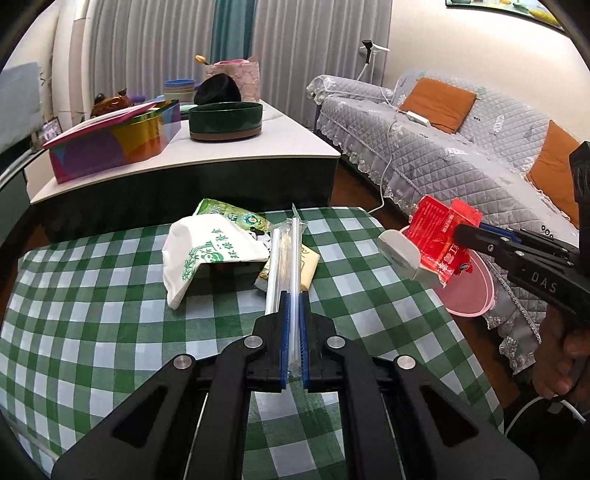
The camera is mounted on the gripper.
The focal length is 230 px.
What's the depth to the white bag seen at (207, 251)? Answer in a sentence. The white bag seen at (207, 251) appears at a camera distance of 20.6 cm.
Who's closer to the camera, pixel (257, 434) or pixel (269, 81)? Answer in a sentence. From the camera's viewpoint, the closer of pixel (257, 434) and pixel (269, 81) is pixel (257, 434).
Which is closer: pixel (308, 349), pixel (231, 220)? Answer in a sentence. In this photo, of pixel (308, 349) and pixel (231, 220), the one closer to the camera is pixel (308, 349).
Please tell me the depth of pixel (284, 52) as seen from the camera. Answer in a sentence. The estimated depth of pixel (284, 52) from the camera is 152.3 cm.
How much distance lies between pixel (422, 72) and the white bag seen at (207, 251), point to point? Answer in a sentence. Pixel (422, 72) and the white bag seen at (207, 251) sit about 199.9 cm from each other.
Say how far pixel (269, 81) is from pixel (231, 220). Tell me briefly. The straight-line distance between pixel (269, 81) and pixel (231, 220) is 200.1 cm.
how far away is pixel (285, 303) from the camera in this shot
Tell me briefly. Pixel (285, 303) appears at a camera distance of 10.5 cm.
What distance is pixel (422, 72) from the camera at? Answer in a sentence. The estimated depth of pixel (422, 72) from the camera is 121.5 cm.
